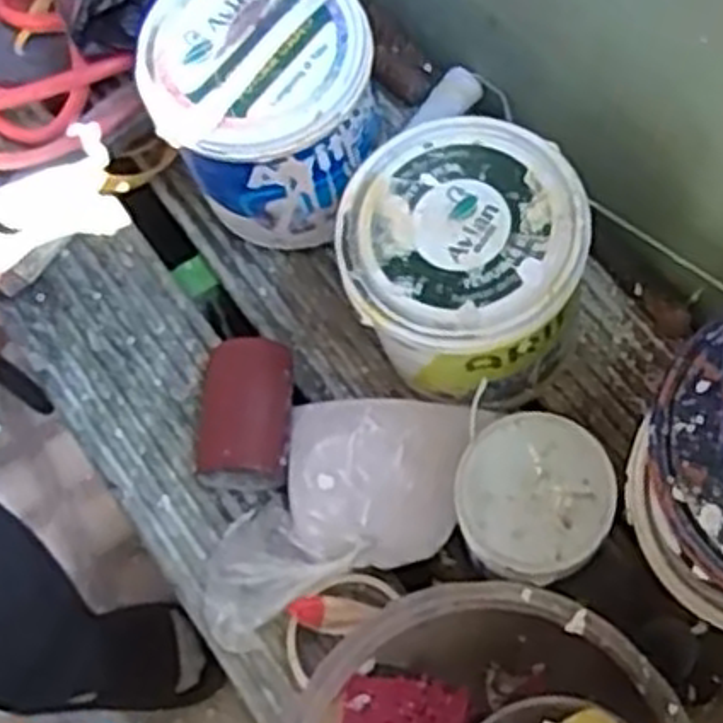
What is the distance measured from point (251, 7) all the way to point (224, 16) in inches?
0.86

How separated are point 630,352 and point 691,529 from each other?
15.86 inches

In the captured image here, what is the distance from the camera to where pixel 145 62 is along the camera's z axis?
816 mm

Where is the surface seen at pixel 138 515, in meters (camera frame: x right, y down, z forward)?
(-0.173, 0.119, 0.880)

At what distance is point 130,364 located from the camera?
3.056 ft

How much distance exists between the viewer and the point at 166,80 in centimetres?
79.8

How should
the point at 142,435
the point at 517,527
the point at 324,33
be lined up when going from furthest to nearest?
1. the point at 142,435
2. the point at 324,33
3. the point at 517,527

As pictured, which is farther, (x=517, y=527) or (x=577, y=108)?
(x=577, y=108)

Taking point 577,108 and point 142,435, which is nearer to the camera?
point 577,108

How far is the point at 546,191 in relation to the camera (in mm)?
734

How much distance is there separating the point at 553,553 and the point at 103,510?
2.834 ft

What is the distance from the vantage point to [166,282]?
0.968 meters

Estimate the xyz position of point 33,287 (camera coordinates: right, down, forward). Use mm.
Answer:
(-283, -67, 952)

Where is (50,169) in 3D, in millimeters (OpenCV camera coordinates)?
(-270, -169, 944)

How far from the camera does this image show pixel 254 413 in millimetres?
853

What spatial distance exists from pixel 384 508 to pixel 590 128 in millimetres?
339

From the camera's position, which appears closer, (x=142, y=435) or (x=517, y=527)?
(x=517, y=527)

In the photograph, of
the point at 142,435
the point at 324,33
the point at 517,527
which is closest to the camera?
the point at 517,527

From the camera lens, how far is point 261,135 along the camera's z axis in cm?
77.7

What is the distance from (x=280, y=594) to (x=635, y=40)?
18.53 inches

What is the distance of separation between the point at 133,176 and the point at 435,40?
0.994 feet

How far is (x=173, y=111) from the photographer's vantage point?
792 mm

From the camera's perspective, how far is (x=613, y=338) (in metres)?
0.890
